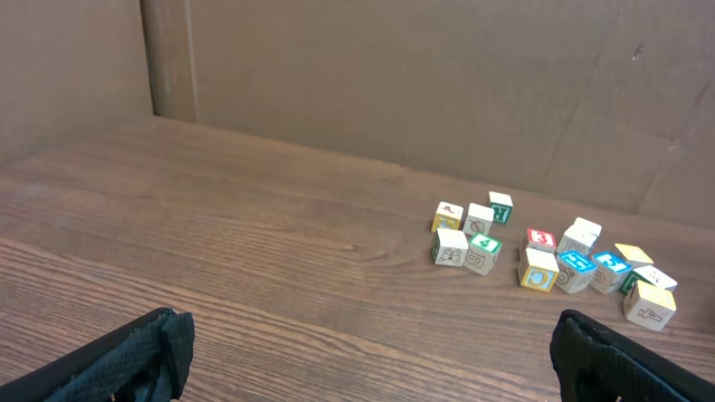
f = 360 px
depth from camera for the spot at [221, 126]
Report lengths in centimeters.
74.3
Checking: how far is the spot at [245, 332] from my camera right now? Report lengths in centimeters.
29.3
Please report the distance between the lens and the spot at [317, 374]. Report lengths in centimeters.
26.8
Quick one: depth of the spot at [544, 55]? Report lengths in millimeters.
516
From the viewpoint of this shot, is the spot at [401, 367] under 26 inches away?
yes
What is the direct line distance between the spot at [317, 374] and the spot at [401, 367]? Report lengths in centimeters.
6.5
